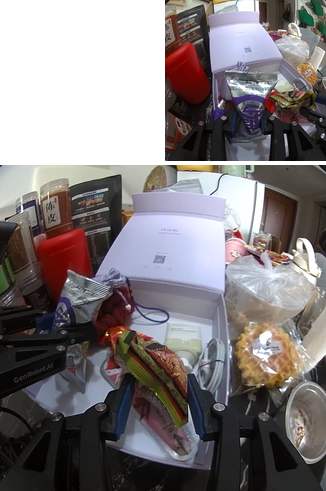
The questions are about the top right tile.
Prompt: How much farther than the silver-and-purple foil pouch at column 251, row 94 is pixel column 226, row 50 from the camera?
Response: approximately 0.125m

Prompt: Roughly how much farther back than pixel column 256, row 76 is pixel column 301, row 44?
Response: approximately 0.125m

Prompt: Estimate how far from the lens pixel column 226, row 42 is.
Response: approximately 0.214m

